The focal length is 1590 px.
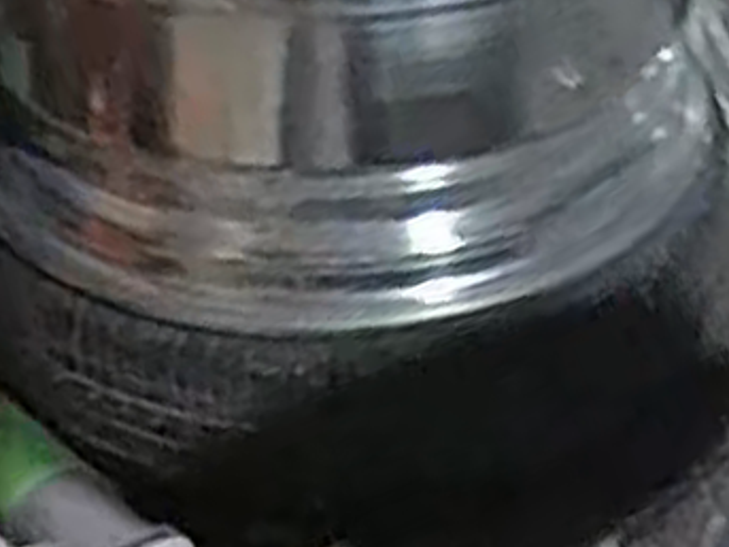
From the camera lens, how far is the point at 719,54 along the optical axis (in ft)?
4.67

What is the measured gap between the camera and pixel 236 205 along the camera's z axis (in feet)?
2.85

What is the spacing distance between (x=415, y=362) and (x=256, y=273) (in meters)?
0.10

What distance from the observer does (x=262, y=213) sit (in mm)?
868

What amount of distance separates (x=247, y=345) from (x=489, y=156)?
6.69 inches

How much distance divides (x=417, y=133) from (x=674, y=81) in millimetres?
237

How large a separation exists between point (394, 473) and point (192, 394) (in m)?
0.13

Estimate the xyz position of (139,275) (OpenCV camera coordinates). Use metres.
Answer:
(-0.124, 0.000, 0.892)

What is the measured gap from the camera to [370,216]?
86.6 centimetres

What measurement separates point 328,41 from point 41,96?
0.19 metres

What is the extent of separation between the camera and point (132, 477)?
0.95 m

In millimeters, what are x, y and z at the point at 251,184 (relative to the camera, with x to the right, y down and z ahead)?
(-60, -48, 860)

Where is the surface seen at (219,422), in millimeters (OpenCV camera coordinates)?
(-81, 83, 914)

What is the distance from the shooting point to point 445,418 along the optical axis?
0.94 m

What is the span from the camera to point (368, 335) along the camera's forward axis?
886mm

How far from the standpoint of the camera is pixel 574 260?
0.90 m

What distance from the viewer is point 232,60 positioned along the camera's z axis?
0.81 m

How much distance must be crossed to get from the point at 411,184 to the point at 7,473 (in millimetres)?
285
